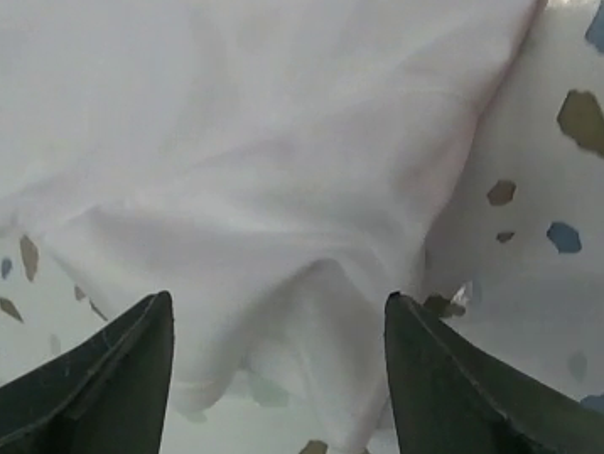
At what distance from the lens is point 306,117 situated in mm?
214

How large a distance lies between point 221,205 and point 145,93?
54mm

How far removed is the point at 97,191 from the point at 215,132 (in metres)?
0.065

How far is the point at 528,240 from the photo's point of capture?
187mm

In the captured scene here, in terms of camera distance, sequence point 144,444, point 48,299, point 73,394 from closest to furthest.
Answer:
point 73,394 → point 144,444 → point 48,299

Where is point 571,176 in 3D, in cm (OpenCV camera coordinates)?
(7.1, -1.3, 17.8)

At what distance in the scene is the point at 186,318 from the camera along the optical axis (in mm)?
214

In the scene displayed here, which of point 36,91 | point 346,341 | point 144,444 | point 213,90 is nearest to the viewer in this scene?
point 144,444

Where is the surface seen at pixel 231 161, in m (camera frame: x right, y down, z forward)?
(-0.025, -0.023, 0.231)

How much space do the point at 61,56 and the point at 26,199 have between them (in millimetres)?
67

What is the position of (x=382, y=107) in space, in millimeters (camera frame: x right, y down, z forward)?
(24, -36, 200)

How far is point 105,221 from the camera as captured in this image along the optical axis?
0.240 m

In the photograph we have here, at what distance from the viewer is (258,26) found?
21.7cm

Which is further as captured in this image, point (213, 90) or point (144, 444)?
point (213, 90)

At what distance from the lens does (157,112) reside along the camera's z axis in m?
0.243

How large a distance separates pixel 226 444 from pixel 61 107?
0.151 metres

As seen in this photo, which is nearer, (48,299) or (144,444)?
(144,444)

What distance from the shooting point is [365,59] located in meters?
0.201

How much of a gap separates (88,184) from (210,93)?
73 mm

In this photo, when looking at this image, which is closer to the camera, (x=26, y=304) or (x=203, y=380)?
(x=203, y=380)

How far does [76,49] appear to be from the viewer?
0.846 ft

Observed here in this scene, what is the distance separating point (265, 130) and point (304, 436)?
109 millimetres

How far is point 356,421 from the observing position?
0.685 ft
